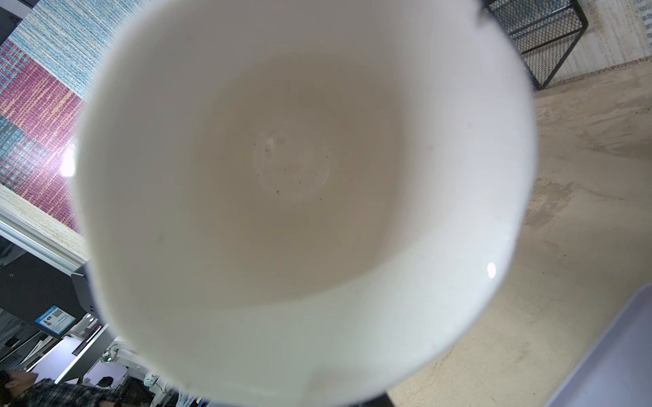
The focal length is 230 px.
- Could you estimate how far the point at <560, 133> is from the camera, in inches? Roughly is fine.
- 15 in
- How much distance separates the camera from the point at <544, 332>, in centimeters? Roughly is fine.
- 25 cm
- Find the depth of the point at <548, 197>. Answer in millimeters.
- 332 mm
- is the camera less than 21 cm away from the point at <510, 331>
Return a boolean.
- false
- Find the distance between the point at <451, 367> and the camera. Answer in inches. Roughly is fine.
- 11 in
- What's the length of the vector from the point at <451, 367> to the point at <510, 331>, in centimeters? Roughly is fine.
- 8 cm
